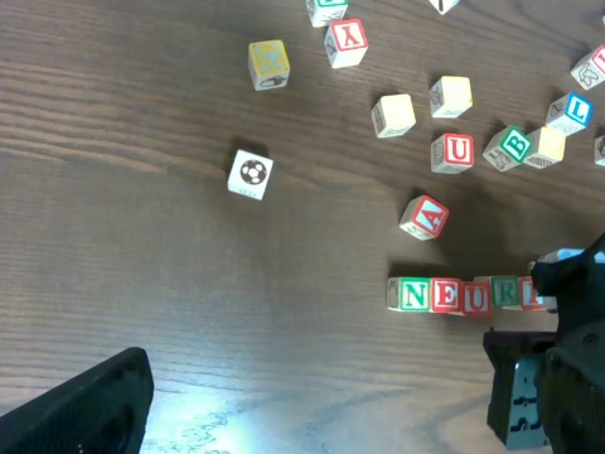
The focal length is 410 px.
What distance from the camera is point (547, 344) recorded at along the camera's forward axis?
26.5 cm

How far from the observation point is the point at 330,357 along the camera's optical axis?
1.187ft

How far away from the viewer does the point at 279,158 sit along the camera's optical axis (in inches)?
14.99

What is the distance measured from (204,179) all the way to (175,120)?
59 millimetres

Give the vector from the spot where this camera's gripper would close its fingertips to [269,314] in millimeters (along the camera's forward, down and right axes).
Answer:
(264, 42, -36)

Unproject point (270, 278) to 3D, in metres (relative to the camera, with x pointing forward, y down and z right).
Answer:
(0.364, 0.045, -0.027)

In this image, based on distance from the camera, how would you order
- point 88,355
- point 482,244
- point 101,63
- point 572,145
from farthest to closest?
point 572,145, point 482,244, point 101,63, point 88,355

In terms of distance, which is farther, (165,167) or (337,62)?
(337,62)

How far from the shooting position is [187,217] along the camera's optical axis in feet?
1.184

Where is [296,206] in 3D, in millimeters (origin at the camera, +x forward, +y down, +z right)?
(377, -19, -4)

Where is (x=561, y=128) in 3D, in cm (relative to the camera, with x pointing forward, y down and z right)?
(42.2, -10.9, 28.4)

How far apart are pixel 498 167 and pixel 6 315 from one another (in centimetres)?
45.6

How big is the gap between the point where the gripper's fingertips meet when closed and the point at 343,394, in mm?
288

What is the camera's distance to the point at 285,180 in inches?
14.92

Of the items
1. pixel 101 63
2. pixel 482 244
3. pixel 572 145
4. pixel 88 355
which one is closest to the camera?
pixel 88 355

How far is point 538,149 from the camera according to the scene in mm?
392

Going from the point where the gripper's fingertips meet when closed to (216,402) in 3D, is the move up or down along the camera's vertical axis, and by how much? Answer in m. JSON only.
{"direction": "down", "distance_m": 0.110}

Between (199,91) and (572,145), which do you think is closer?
(199,91)

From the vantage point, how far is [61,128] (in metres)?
0.357

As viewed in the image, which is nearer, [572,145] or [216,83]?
[216,83]

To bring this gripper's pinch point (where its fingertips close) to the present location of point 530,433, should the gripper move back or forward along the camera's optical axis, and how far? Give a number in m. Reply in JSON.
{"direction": "forward", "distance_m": 0.159}

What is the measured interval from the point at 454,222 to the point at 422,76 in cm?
15.7

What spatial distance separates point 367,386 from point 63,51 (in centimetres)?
39.2

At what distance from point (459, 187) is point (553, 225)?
4.63 inches

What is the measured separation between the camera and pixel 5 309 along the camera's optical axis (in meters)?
0.331

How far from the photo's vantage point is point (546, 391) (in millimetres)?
84
